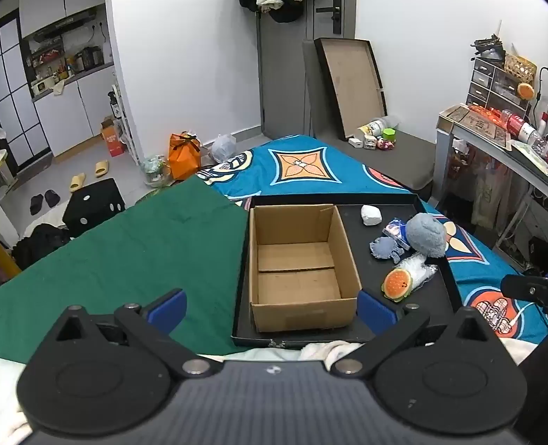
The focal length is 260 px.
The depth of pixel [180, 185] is seventy-one centimetres.
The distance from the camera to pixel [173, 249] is fifty-four centimetres.
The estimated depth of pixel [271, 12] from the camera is one hundred nine centimetres.
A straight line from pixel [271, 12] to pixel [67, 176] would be two hundred three centimetres long.
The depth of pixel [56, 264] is fifty centimetres.
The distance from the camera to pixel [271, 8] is one hundred five centimetres.
